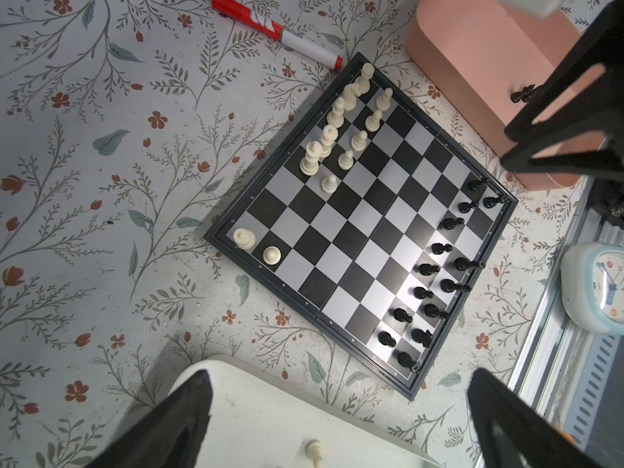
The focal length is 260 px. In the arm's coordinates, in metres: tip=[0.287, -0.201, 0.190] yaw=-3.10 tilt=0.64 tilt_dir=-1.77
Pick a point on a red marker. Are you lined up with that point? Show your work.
Red marker: at (277, 30)
Going straight down, the gripper lands at: (307, 319)
Error right in the picture ≈ -0.035 m
Error up in the picture ≈ 0.283 m
Picture right, in the arm's axes = (cos(yaw), sin(yaw)) = (cos(-3.10), sin(-3.10)) = (-0.999, -0.042)
Picture up, in the arm's axes = (-sin(yaw), cos(yaw)) = (0.042, -0.999)
Move = error right * picture right + error up * picture up = -0.035 * (-0.999, -0.042) + 0.283 * (0.042, -0.999) = (0.047, -0.281) m
New position = tip + move = (0.287, -0.201) + (0.047, -0.281) = (0.334, -0.482) m
Length of the move = sqrt(0.047^2 + (-0.281)^2) = 0.285 m
Lined up (within 0.02 m)? 0.285 >= 0.02, so no
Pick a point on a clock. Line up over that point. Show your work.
Clock: at (605, 288)
Going straight down, the gripper lands at: (307, 319)
Error right in the picture ≈ 0.357 m
Error up in the picture ≈ 0.022 m
Picture right, in the arm's axes = (cos(yaw), sin(yaw)) = (cos(-3.10), sin(-3.10)) = (-0.999, -0.042)
Picture up, in the arm's axes = (-sin(yaw), cos(yaw)) = (0.042, -0.999)
Move = error right * picture right + error up * picture up = 0.357 * (-0.999, -0.042) + 0.022 * (0.042, -0.999) = (-0.356, -0.037) m
New position = tip + move = (0.287, -0.201) + (-0.356, -0.037) = (-0.069, -0.238) m
Length of the move = sqrt((-0.356)^2 + (-0.037)^2) = 0.358 m
Lined up to begin with (within 0.02 m)? 0.358 >= 0.02, so no
